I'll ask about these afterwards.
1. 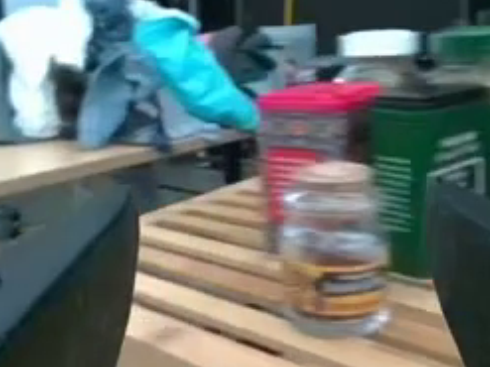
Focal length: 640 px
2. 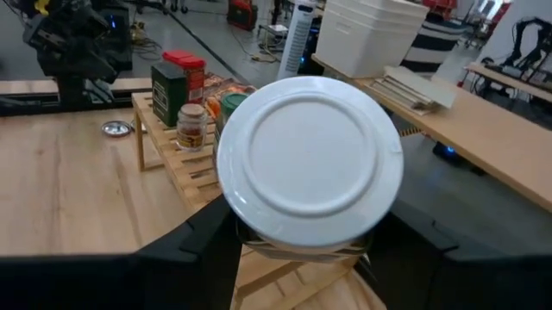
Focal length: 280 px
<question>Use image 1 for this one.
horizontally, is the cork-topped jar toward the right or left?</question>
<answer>right</answer>
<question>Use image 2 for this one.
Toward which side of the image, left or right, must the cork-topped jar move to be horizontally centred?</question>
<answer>right</answer>
